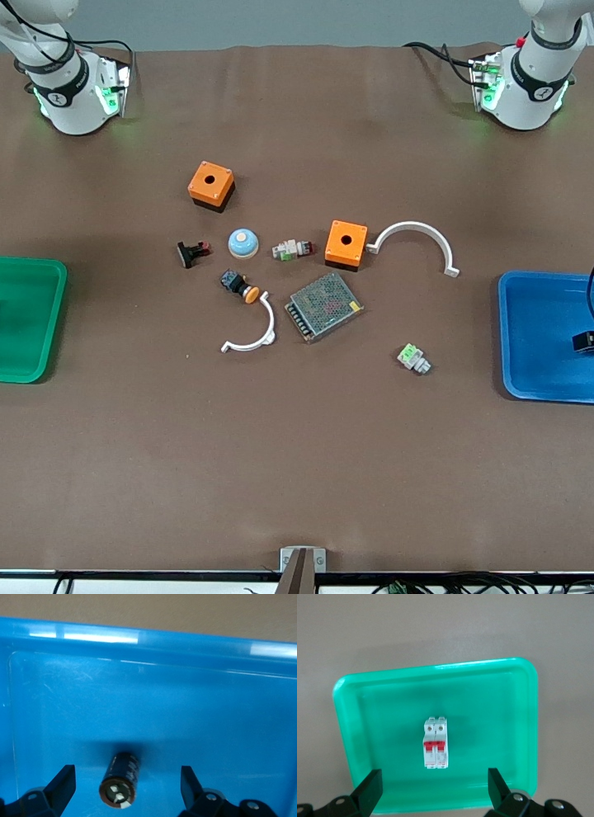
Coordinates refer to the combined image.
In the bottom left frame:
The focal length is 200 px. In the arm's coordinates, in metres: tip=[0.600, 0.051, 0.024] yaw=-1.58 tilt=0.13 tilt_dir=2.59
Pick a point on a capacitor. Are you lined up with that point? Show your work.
Capacitor: at (121, 780)
Going straight down, the gripper lands at: (127, 778)
Offset right in the picture ≈ -0.004 m
Offset up in the picture ≈ 0.006 m
Picture right, in the arm's axes = (cos(yaw), sin(yaw)) = (cos(-1.58), sin(-1.58)) = (-0.009, -1.000)
Picture up, in the arm's axes = (-sin(yaw), cos(yaw)) = (1.000, -0.009)
Move = offset right · picture right + offset up · picture up = -0.004 · (-0.009, -1.000) + 0.006 · (1.000, -0.009) = (0.006, 0.004) m
New position = tip + move = (0.600, 0.051) + (0.006, 0.004) = (0.606, 0.055) m
Distance to move = √(0.006² + 0.004²) = 0.007 m
Lined up (within 0.02 m)? 0.007 < 0.02, so yes
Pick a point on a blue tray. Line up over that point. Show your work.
Blue tray: at (188, 697)
Going straight down, the gripper lands at: (127, 778)
Offset right in the picture ≈ 0.053 m
Offset up in the picture ≈ 0.064 m
Picture right, in the arm's axes = (cos(yaw), sin(yaw)) = (cos(-1.58), sin(-1.58)) = (-0.009, -1.000)
Picture up, in the arm's axes = (-sin(yaw), cos(yaw)) = (1.000, -0.009)
Move = offset right · picture right + offset up · picture up = 0.053 · (-0.009, -1.000) + 0.064 · (1.000, -0.009) = (0.064, -0.054) m
New position = tip + move = (0.600, 0.051) + (0.064, -0.054) = (0.664, -0.003) m
Distance to move = √(0.064² + (-0.054)²) = 0.084 m
Lined up before the move (within 0.02 m)? 0.084 ≥ 0.02, so no
